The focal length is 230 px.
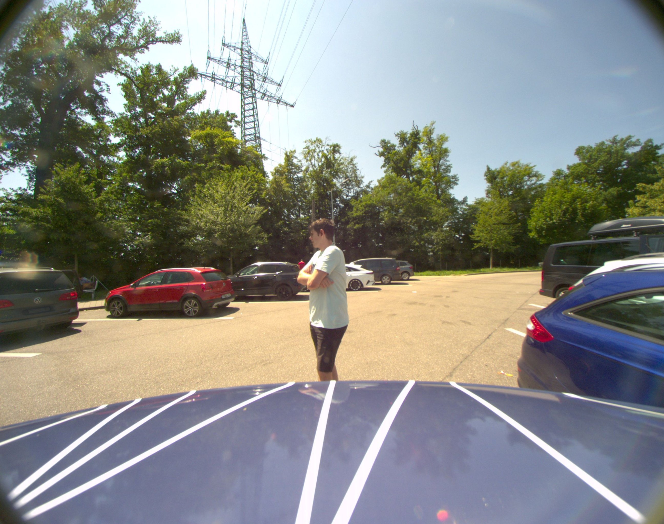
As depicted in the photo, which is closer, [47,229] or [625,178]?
[47,229]

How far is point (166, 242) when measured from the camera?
64.6 feet

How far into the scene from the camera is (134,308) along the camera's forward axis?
275 inches

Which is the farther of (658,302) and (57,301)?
(57,301)

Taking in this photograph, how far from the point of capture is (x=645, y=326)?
1251 millimetres

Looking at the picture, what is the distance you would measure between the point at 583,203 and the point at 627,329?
110ft

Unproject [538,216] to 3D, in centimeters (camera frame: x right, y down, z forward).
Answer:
(2283, -534, 2592)

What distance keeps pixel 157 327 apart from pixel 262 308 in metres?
3.18

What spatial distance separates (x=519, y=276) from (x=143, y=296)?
938 inches

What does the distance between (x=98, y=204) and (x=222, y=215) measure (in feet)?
20.3

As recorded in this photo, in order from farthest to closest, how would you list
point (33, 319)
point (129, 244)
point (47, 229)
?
point (129, 244) > point (47, 229) > point (33, 319)

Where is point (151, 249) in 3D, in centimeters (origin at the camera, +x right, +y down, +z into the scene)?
(-1507, -126, 1926)

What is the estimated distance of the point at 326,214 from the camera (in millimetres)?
29120

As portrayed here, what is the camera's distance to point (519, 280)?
1605 cm

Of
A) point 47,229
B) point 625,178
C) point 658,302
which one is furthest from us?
point 625,178

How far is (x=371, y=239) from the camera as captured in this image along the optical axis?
26.2 meters

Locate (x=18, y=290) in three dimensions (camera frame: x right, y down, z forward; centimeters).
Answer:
(-723, 60, 535)

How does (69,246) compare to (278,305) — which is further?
(69,246)

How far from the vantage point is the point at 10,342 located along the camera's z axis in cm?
551

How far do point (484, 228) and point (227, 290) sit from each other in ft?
90.9

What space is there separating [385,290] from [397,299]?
3.06 m

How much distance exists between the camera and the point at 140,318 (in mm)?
7675

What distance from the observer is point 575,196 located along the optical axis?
78.7 ft
